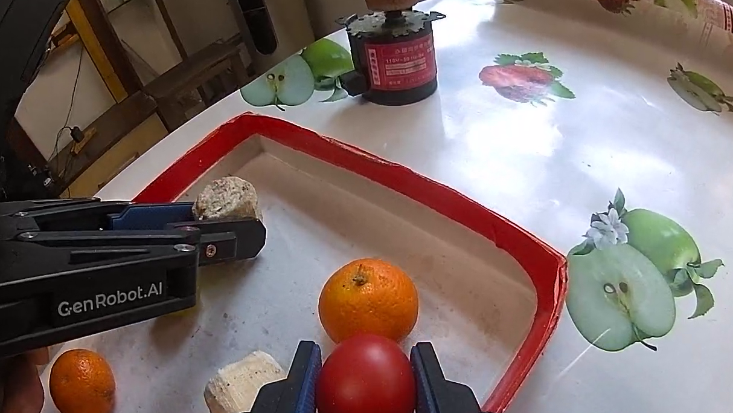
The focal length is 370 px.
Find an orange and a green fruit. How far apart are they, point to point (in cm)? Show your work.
Orange: pixel (371, 294), depth ~ 12.1 cm
Green fruit: pixel (619, 300), depth ~ 13.1 cm
Gap in the image plane ~ 10.8 cm
Depth gap = 13.1 - 12.1 = 1.0 cm
Straight-line distance = sqrt(gap in the image plane**2 + depth gap**2) = sqrt(10.8**2 + 1.0**2) = 10.8 cm
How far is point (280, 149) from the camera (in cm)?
21.2
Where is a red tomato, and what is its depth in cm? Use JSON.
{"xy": [364, 387], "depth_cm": 9.4}
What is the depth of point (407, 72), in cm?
21.9
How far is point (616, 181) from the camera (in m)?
0.167
